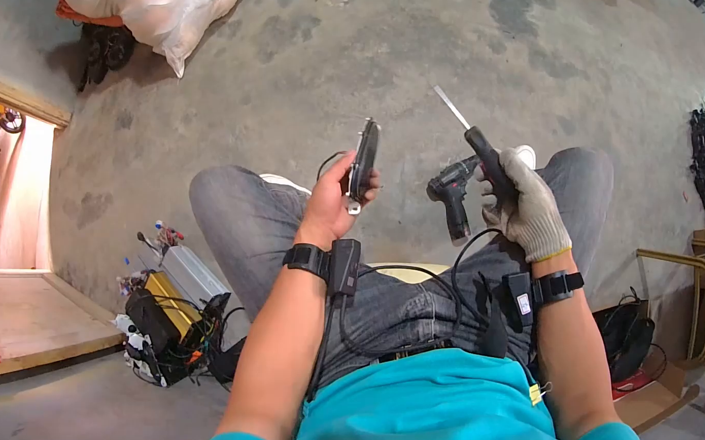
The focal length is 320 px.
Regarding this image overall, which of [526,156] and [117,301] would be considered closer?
[526,156]

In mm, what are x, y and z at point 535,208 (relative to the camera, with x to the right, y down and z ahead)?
(228, -13, 348)

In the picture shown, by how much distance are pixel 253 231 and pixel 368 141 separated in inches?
7.98

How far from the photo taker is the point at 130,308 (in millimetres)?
681

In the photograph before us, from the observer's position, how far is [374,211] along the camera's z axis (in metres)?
0.848

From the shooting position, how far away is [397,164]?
2.777 ft

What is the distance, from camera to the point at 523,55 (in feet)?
2.515

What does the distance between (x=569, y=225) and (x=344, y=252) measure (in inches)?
12.37

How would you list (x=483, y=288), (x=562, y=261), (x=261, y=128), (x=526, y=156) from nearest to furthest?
(x=562, y=261)
(x=483, y=288)
(x=526, y=156)
(x=261, y=128)

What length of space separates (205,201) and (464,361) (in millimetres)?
389

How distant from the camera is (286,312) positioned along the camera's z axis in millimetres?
334

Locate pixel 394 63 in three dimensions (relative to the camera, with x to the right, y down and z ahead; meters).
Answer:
(0.123, -0.461, 0.845)

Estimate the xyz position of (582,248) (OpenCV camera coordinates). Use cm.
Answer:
(32.0, 4.1, 35.6)

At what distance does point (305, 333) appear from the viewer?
334 mm

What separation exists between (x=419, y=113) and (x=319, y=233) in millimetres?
585

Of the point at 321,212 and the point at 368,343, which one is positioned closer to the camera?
the point at 368,343

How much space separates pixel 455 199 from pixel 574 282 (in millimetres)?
496

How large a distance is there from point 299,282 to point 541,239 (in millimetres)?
305

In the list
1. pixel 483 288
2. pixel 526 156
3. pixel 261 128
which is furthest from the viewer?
pixel 261 128

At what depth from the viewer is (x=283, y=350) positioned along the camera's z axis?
30.5cm

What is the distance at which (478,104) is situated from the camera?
81.6 cm

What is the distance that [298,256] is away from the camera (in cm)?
38.2

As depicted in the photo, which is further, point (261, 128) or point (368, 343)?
point (261, 128)
